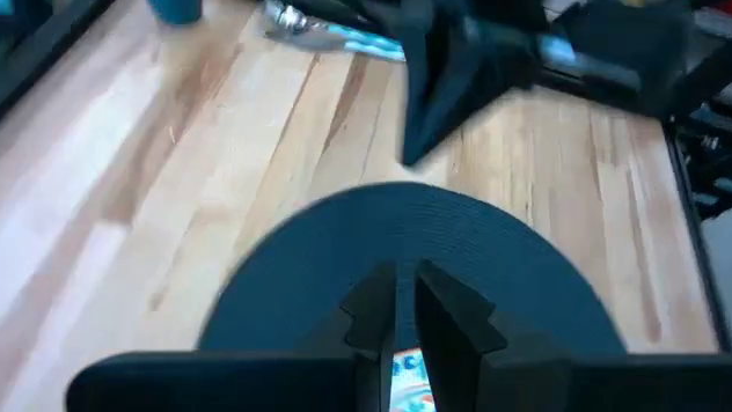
Point (654,291) — depth, in centimeters? No need to be exact. Leave out the unit. 38
Give me the direct distance from point (623,197) to point (489,182). I need it in centimeters. No need to be exact. Leave out the unit. 17
Find the distance between point (192,19) and the camera. I need it in centimeters. No need to be exact. Leave out the unit. 45
